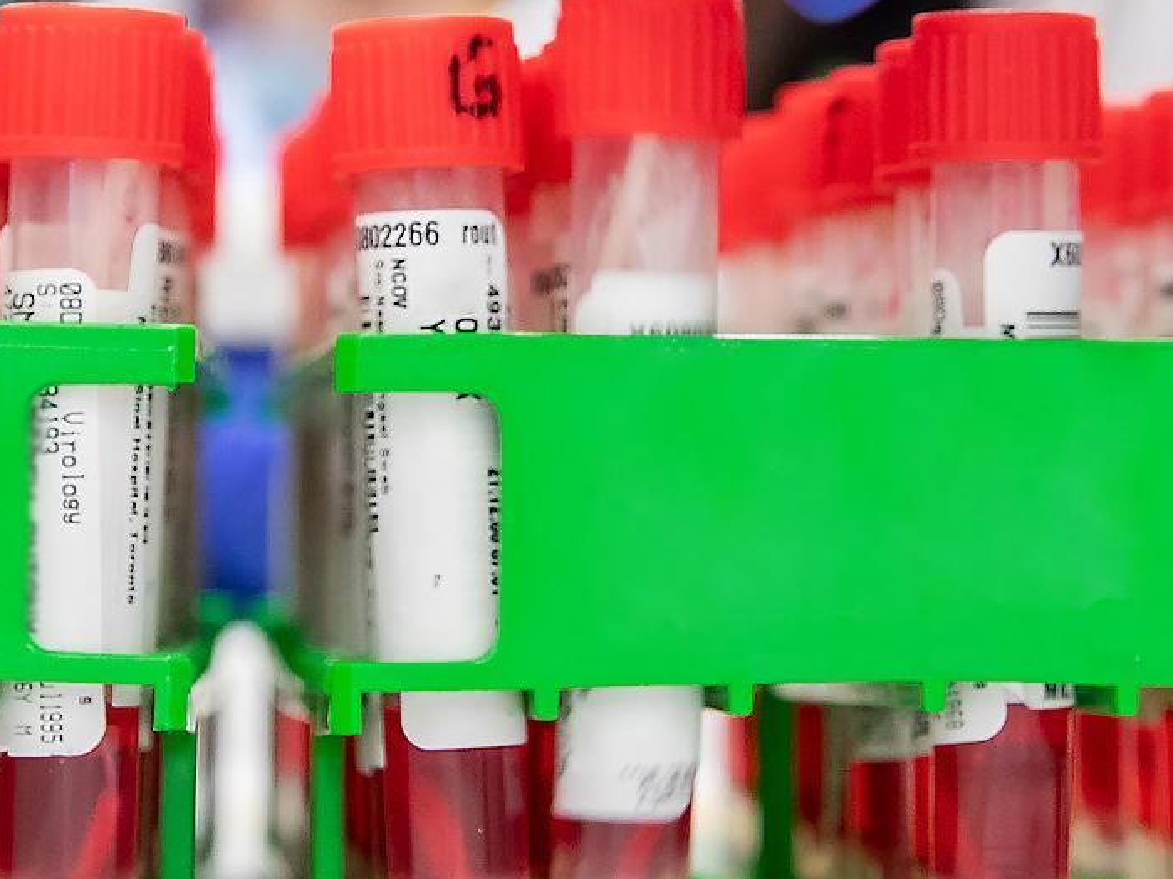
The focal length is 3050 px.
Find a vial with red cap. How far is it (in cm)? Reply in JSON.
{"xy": [901, 178], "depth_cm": 29.9}
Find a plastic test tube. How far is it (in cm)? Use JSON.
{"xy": [542, 198], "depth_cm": 29.7}
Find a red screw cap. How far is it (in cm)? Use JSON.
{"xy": [89, 84], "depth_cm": 27.9}
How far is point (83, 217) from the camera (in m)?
0.282
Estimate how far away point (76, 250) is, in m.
0.281
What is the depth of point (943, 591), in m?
0.274
